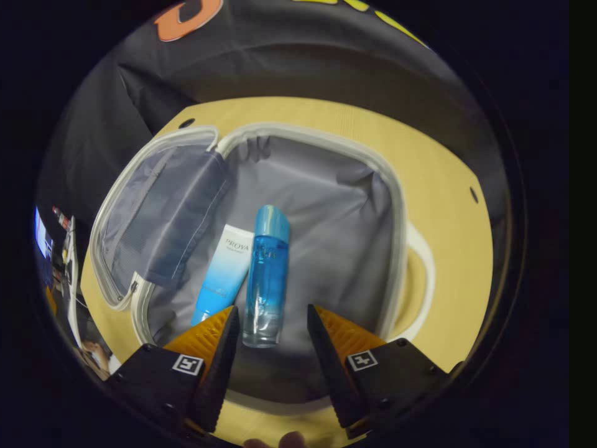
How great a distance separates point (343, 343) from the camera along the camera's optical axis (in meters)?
0.085

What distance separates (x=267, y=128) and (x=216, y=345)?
23.1cm

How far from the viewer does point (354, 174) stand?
0.217 metres

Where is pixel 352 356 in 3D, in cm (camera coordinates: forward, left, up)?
(6.7, -2.6, -6.1)

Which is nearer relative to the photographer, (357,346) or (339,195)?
(357,346)

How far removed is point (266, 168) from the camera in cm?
25.0

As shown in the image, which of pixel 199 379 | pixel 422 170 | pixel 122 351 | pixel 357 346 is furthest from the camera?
pixel 422 170

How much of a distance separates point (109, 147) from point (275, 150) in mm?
675

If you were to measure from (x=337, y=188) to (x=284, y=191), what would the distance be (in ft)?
0.210

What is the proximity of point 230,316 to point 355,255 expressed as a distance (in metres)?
0.139

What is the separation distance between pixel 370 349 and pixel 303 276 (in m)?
0.137

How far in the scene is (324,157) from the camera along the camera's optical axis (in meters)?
0.215

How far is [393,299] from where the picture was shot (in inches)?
5.19

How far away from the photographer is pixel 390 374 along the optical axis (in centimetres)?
5.1

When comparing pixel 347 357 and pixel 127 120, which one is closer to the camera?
pixel 347 357

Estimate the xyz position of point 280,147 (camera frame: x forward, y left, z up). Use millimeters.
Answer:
(228, 18, 104)

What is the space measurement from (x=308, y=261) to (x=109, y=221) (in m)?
0.350

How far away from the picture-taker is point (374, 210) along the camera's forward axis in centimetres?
21.2

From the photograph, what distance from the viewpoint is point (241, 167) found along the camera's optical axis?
0.785 feet

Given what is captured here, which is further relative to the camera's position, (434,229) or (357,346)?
(434,229)

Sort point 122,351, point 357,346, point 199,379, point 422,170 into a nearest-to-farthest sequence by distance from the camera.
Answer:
point 199,379 → point 357,346 → point 122,351 → point 422,170

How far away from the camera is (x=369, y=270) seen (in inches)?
7.25

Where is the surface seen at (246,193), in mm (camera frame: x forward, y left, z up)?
(236, 60, 43)
